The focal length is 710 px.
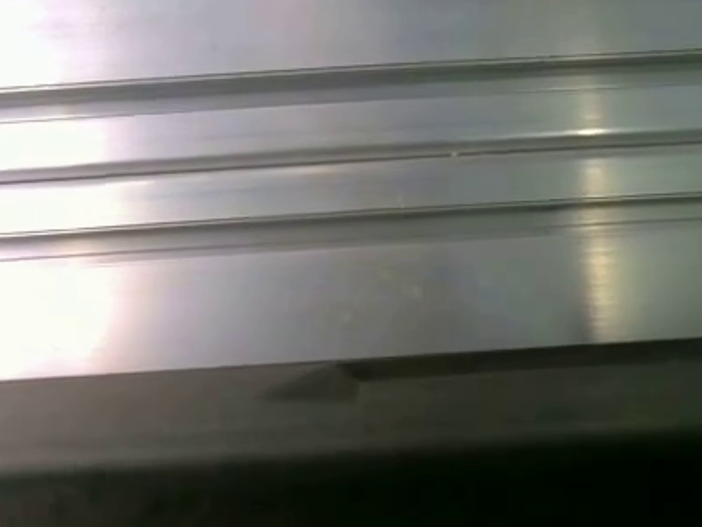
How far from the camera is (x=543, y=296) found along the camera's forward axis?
8.12 inches

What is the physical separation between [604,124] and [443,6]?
56 millimetres

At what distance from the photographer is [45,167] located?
0.202 metres

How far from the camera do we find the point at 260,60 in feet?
0.659

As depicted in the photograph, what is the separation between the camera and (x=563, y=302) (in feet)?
0.676

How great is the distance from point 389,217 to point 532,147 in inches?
1.77

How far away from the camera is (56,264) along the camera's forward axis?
0.670 ft

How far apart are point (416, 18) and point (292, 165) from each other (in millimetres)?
53

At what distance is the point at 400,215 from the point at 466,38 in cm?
5.2

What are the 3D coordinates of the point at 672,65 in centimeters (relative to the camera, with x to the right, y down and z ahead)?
(9.1, -5.6, 20.4)

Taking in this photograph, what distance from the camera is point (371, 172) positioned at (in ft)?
0.669

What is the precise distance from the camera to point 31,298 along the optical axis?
0.204m

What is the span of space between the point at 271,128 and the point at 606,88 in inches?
3.74

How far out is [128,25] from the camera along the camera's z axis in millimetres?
201

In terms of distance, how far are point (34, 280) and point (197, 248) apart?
0.156ft

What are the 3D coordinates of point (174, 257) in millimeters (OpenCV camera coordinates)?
(-50, -2, 205)

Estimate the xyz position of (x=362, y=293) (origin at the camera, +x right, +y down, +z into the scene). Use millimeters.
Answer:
(3, 9, 206)

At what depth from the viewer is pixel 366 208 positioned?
204 mm
